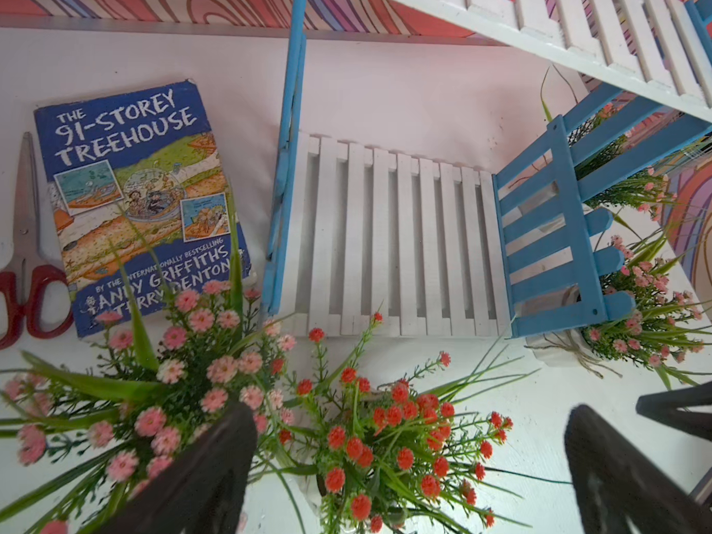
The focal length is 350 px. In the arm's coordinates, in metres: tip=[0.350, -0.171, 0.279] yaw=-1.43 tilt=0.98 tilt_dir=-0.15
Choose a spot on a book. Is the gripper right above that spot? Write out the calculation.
Book: pixel (129, 148)
Where the gripper would land: (292, 410)
Error right in the image ≈ -0.175 m
Error up in the image ≈ 0.200 m
Image right, in the arm's axes = (cos(yaw), sin(yaw)) = (cos(-1.43), sin(-1.43)) = (0.140, -0.990)
Image up, in the arm's axes = (-sin(yaw), cos(yaw)) = (0.990, 0.140)
Move = error right × image right + error up × image up = -0.175 × (0.140, -0.990) + 0.200 × (0.990, 0.140) = (0.174, 0.201) m
Goal = tip + move = (0.350, -0.171) + (0.174, 0.201) = (0.524, 0.030) m
Length of the move = √(0.174² + 0.201²) = 0.266 m
Lined up (within 0.02 m)? 0.266 ≥ 0.02, so no
